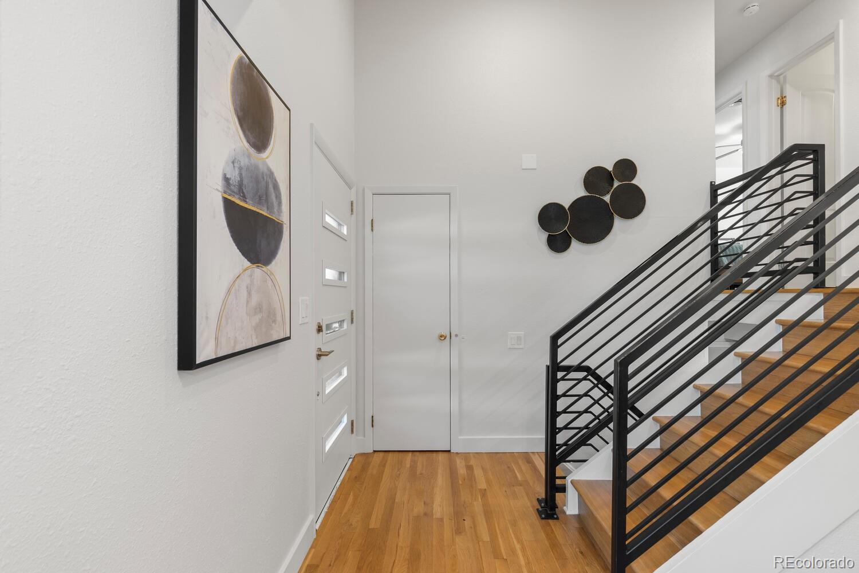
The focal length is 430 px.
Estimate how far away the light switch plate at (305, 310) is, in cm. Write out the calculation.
Opposite edges: (304, 296), (304, 324)
Real size ~ 12.2 cm
Size in the image = 324 - 296 = 28 px
Depth = focal length * real size / size in the image = 430 * 12.2 / 28 = 187.4 cm
